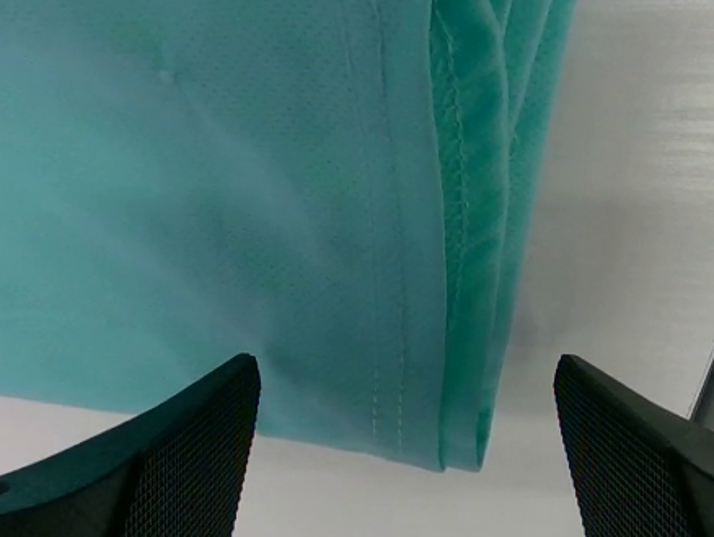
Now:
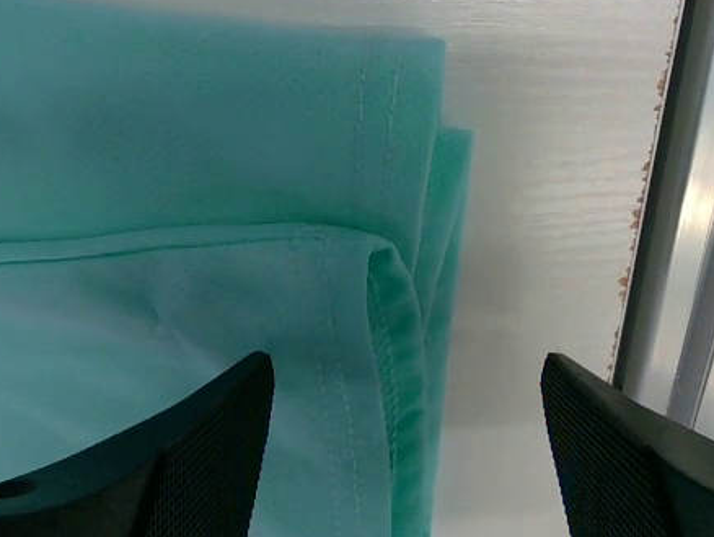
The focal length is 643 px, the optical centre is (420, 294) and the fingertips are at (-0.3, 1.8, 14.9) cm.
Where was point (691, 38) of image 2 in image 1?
out of view
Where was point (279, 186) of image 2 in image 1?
out of view
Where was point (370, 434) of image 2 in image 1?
[426, 258]
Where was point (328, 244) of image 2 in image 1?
out of view
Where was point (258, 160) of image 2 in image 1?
out of view
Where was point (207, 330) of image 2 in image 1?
[225, 89]
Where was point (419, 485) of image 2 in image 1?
[484, 340]
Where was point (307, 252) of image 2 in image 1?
out of view
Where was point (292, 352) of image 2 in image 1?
[330, 129]
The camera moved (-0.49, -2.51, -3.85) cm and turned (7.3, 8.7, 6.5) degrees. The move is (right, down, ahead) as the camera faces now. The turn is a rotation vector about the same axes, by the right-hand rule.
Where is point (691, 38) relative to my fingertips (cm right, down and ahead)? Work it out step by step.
Match in image 1: out of view, so can't triangulate
Estimated depth ≈ 13.1 cm
Right of the camera = (x - centre x) * depth / focal length = (691 - 420) * 13.1 / 643 = 5.5 cm
Down from the camera = (y - centre y) * depth / focal length = (38 - 294) * 13.1 / 643 = -5.2 cm
From the fingertips = (right, down, depth) - fingertips = (5.5, -5.2, 13.1) - (-0.3, 1.8, 14.9) = (5.8, -7.0, -1.8) cm
Between the fingers? no
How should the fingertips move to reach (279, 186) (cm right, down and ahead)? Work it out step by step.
Match in image 1: out of view, so can't triangulate
Estimated depth ≈ 13.2 cm
Right of the camera = (x - centre x) * depth / focal length = (279 - 420) * 13.2 / 643 = -2.9 cm
Down from the camera = (y - centre y) * depth / focal length = (186 - 294) * 13.2 / 643 = -2.2 cm
From the fingertips = (right, down, depth) - fingertips = (-2.9, -2.2, 13.2) - (-0.3, 1.8, 14.9) = (-2.6, -4.0, -1.7) cm
Between the fingers? no
